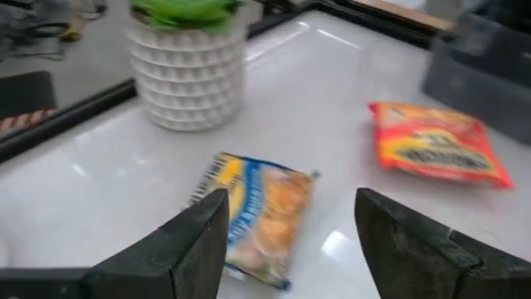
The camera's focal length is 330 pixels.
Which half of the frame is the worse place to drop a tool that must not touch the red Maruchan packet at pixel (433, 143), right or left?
Right.

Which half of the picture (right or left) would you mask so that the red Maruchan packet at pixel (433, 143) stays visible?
Left.

